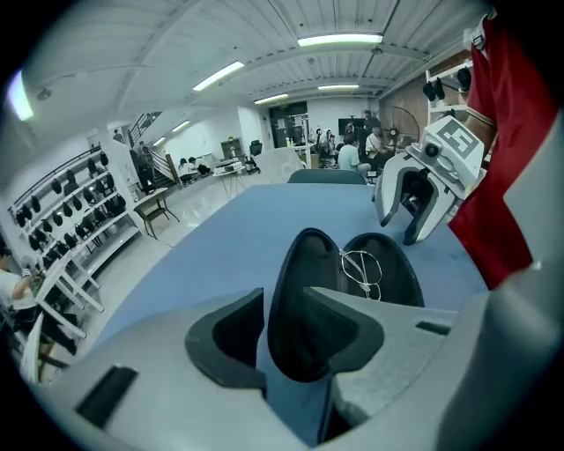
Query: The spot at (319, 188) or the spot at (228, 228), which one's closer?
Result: the spot at (228, 228)
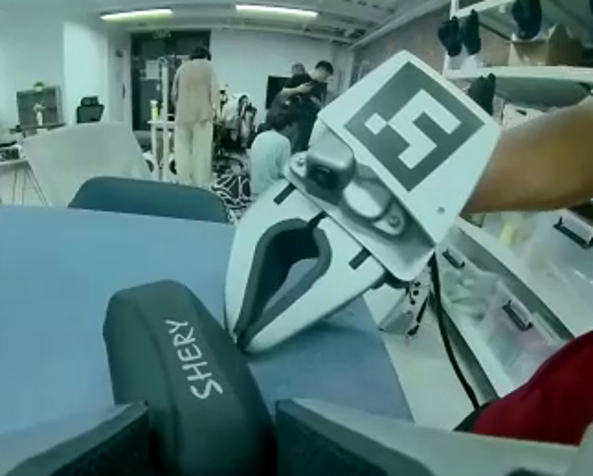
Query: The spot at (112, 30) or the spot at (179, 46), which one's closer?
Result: the spot at (112, 30)
